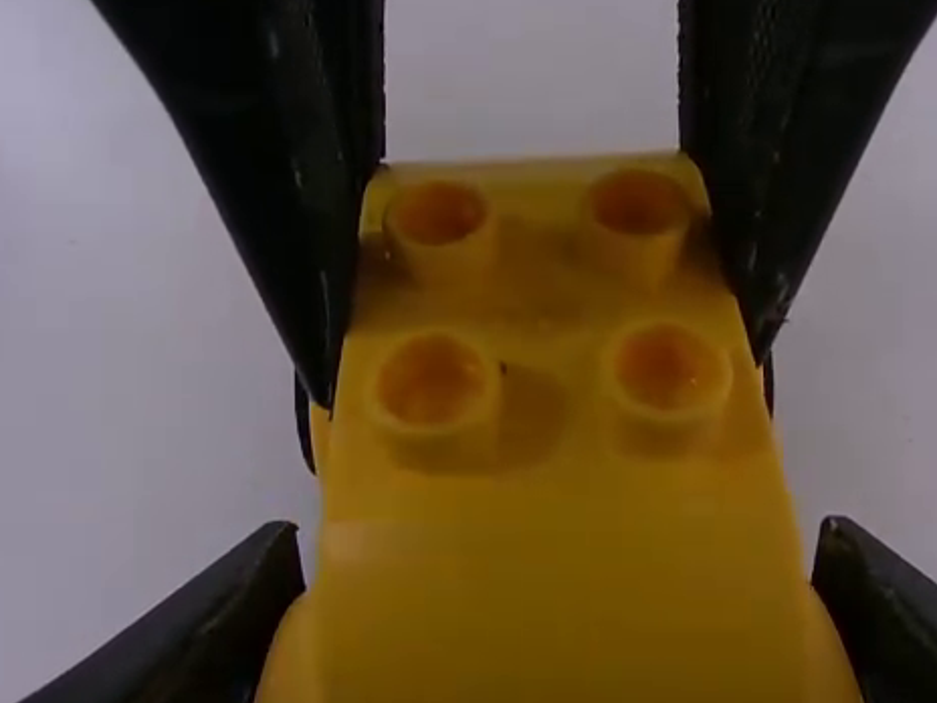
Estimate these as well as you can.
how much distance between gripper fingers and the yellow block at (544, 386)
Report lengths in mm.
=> roughly 43 mm
